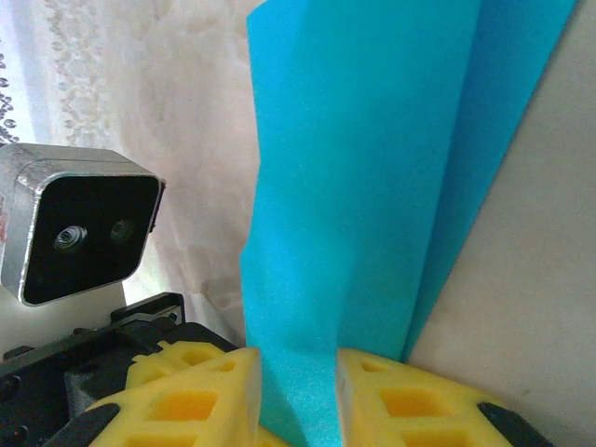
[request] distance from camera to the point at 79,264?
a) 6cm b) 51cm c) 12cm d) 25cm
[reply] c
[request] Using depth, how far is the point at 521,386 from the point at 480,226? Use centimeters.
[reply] 3cm.
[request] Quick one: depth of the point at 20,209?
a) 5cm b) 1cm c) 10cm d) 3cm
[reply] c
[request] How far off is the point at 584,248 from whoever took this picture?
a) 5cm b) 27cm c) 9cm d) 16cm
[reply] a
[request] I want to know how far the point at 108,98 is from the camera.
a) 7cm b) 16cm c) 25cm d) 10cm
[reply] c
